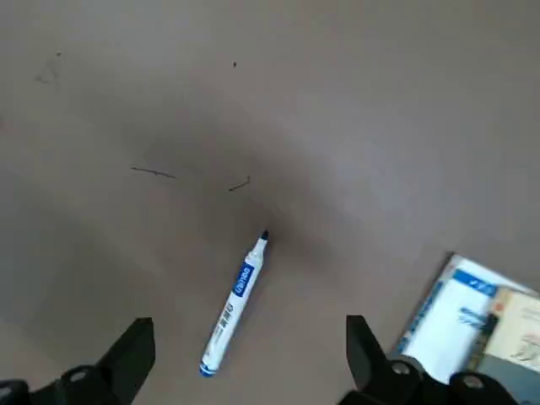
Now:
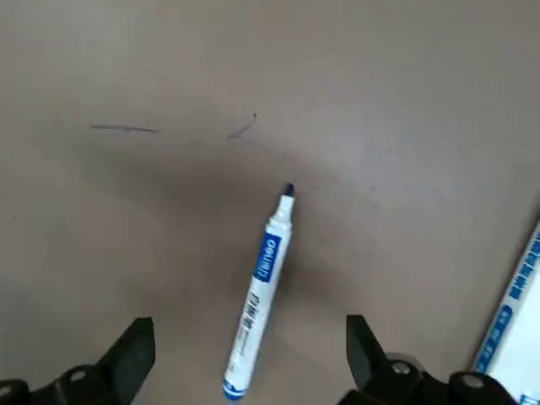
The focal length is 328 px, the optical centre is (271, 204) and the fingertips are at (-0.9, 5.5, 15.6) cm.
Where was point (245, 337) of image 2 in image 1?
[220, 333]
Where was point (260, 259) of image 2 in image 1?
[237, 280]
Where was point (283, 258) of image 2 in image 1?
[254, 281]
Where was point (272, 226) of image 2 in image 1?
[249, 258]
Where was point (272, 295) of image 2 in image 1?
[243, 306]
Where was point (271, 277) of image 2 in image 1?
[243, 293]
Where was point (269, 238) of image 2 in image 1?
[246, 266]
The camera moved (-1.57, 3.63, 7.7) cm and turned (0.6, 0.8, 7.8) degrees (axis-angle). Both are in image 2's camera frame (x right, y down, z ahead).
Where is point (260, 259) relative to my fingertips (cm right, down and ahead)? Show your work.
In image 1: (237, 280)
Lens distortion: small
With the camera's turn undone = (237, 280) rotated by (-0.6, -0.8, -7.8) degrees = (243, 288)
Parallax in y = 288 − 259 = 29 px
Pixels from centre = 288 − 204 = 84 px
Depth = (focal length × move down − pixels from centre × move ahead) / parallax = (328 × 3.63 − 84 × 7.7) / 29 = (1190.64 − 646.8) / 29 = 543.84 / 29 = 18.8 cm
Right of the camera = (x − centre x) × depth / focal length = (260 − 271) × 18.8 / 328 = -0.6 cm
Down from the camera = (y − centre y) × depth / focal length = (259 − 204) × 18.8 / 328 = 3.2 cm
Offset = (right, down, depth) − fingertips = (-0.6, 3.2, 18.8) − (-0.9, 5.5, 15.6) = (0.3, -2.3, 3.2) cm
Between the fingers? no
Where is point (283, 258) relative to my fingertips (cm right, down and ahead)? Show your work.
In image 1: (254, 281)
Lens distortion: small
With the camera's turn undone = (254, 281) rotated by (-0.6, -0.8, -7.8) degrees = (260, 287)
Parallax in y = 287 − 258 = 29 px
Pixels from centre = 287 − 204 = 83 px
Depth = (focal length × move down − pixels from centre × move ahead) / parallax = (328 × 3.63 − 83 × 7.7) / 29 = (1190.64 − 639.1) / 29 = 551.54 / 29 = 19.0 cm
Right of the camera = (x − centre x) × depth / focal length = (283 − 271) × 19.0 / 328 = 0.7 cm
Down from the camera = (y − centre y) × depth / focal length = (258 − 204) × 19.0 / 328 = 3.1 cm
Offset = (right, down, depth) − fingertips = (0.7, 3.1, 19.0) − (-0.9, 5.5, 15.6) = (1.6, -2.4, 3.4) cm
Between the fingers? no
